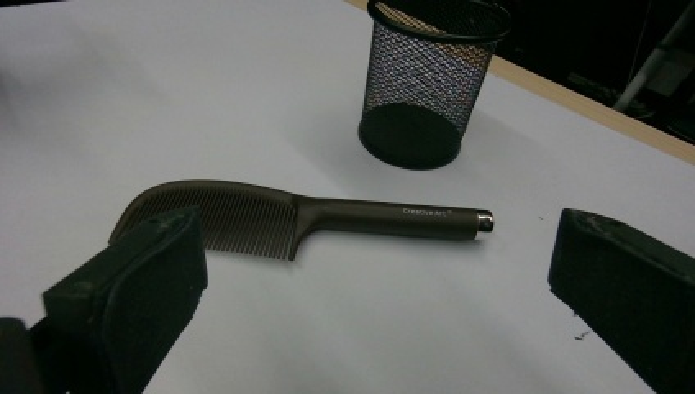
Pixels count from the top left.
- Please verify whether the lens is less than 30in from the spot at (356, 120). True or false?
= True
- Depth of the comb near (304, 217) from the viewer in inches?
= 8.2
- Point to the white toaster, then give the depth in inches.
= White toaster not found
